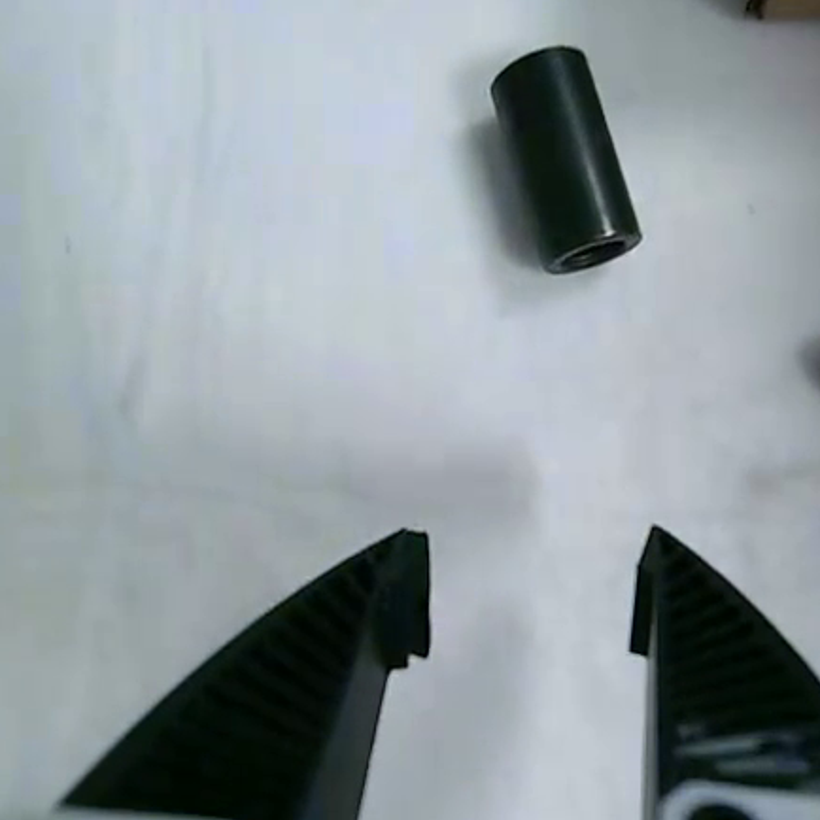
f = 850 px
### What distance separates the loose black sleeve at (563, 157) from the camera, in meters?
Around 0.152 m.

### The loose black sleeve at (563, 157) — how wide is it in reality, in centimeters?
Around 1.9 cm.

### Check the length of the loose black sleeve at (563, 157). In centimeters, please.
Around 4.0 cm.

